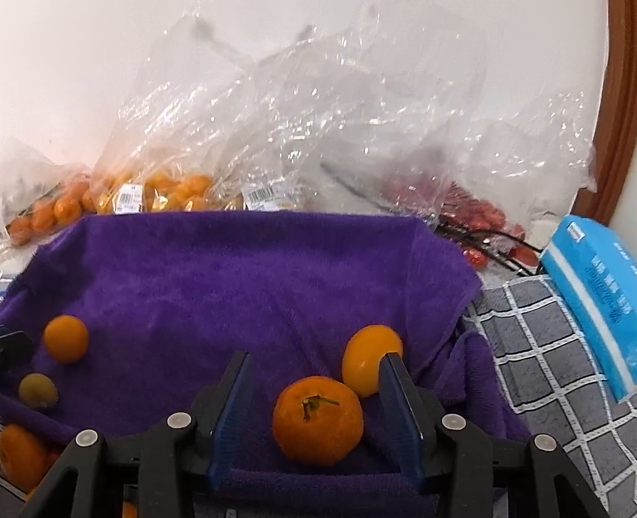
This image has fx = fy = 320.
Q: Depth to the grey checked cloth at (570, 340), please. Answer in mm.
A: 182 mm
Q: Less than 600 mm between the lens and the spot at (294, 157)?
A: Yes
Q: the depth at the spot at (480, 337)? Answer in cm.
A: 16.0 cm
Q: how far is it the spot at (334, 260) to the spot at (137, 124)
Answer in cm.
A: 26.1 cm
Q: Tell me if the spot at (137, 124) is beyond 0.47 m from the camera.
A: No
